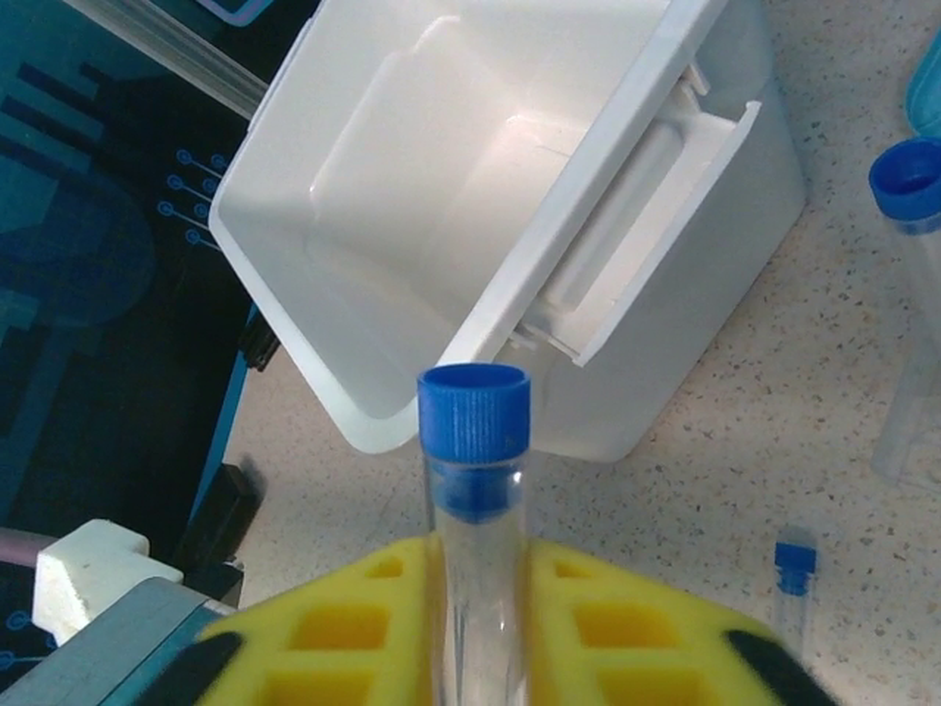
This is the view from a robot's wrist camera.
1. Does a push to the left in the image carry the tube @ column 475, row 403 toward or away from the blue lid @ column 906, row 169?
away from
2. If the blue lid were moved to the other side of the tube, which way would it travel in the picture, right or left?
left
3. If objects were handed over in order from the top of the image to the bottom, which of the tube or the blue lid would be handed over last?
the tube
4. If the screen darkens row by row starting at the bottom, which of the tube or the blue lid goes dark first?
the tube
